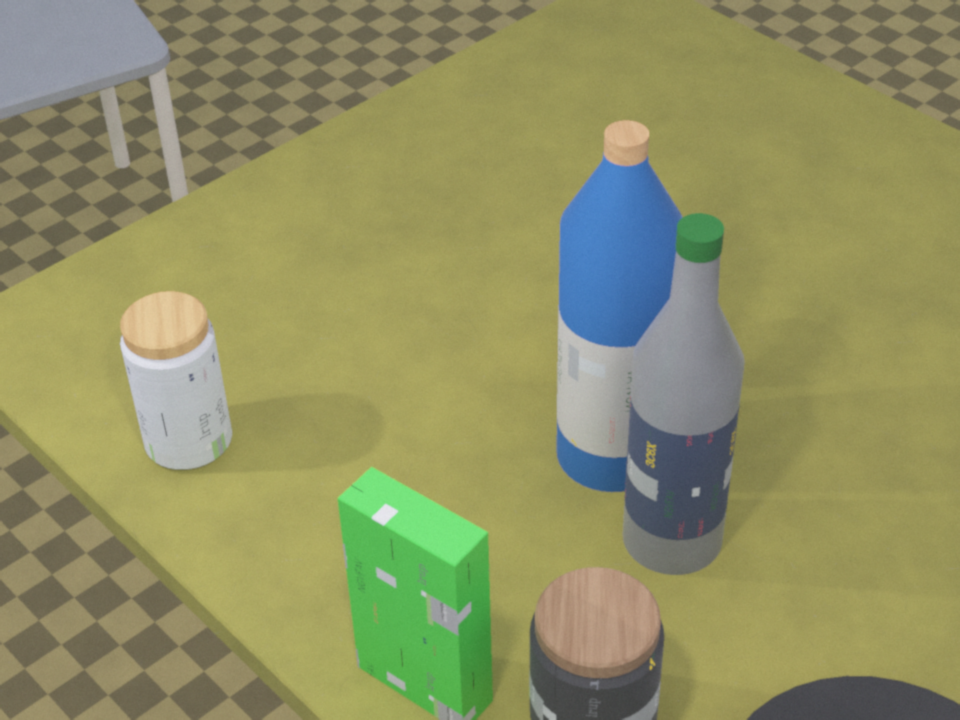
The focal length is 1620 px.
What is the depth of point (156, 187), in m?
3.081
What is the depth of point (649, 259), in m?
1.116
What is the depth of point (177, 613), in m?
2.339
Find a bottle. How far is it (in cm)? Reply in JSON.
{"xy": [683, 414], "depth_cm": 109.6}
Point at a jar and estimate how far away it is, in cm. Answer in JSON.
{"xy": [595, 648], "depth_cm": 102.7}
